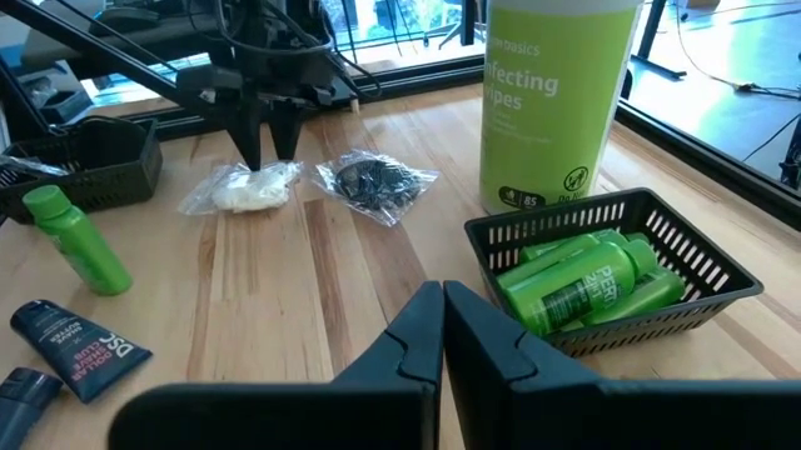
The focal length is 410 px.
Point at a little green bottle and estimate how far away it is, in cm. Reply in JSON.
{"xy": [63, 220], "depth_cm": 29.3}
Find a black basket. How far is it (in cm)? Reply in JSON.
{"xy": [632, 211], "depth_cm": 32.4}
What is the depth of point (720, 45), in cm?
299.1
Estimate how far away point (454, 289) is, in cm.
9.8
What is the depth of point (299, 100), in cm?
47.1
